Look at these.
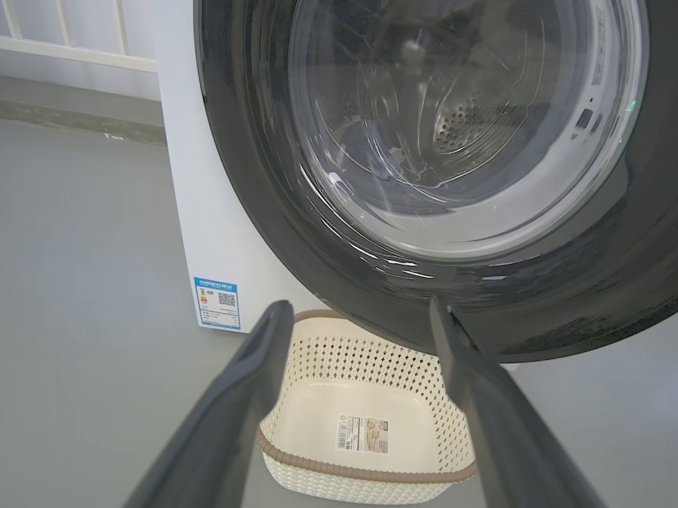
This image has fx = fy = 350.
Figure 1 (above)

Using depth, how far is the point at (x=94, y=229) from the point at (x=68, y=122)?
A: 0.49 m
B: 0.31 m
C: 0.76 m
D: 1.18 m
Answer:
A
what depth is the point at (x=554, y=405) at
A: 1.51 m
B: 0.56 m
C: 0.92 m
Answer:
B
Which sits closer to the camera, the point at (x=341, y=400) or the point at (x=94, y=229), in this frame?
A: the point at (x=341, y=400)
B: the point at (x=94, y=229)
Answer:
A
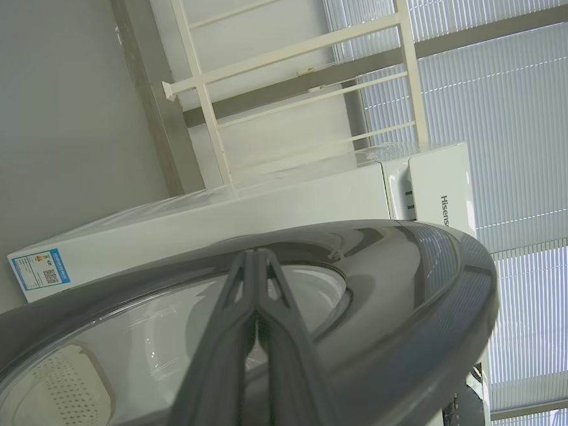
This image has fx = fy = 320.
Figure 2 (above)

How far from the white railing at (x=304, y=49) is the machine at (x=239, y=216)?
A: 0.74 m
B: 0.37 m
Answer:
A
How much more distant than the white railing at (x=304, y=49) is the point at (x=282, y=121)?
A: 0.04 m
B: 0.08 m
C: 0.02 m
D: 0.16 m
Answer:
D
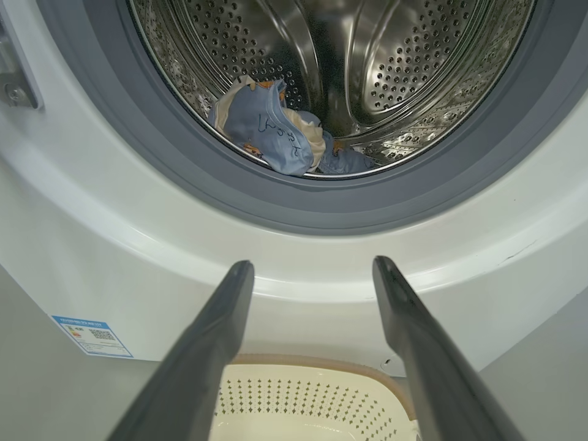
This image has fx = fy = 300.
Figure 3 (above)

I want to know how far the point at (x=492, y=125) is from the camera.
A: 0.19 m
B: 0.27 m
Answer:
A
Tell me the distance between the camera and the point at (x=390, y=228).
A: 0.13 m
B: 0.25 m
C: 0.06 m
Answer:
B
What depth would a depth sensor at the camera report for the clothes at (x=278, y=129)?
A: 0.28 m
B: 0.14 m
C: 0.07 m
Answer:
A
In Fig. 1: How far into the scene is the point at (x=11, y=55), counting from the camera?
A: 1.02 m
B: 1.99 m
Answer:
A
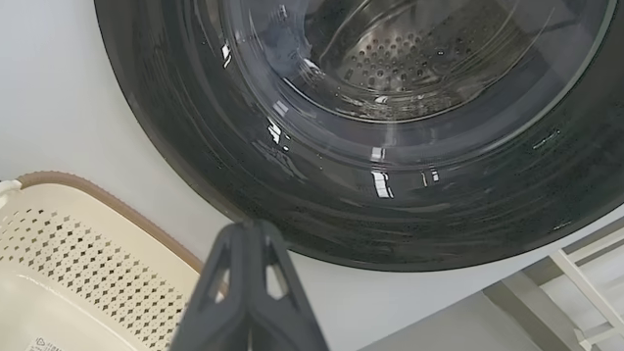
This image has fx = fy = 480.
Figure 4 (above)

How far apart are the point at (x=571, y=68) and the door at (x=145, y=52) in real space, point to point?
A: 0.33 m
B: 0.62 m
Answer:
A
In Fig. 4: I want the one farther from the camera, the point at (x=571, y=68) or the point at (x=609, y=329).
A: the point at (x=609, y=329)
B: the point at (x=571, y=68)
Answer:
A
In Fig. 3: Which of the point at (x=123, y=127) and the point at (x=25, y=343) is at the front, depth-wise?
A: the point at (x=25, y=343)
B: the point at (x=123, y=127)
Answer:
B
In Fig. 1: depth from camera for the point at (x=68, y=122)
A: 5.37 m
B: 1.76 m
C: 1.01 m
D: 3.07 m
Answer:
C
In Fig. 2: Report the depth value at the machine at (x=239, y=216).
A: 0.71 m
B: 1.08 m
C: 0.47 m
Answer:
C
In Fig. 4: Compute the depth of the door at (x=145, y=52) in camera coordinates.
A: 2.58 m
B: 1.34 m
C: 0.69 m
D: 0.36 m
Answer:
D
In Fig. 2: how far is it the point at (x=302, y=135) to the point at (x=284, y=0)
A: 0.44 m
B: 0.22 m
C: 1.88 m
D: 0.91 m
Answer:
A
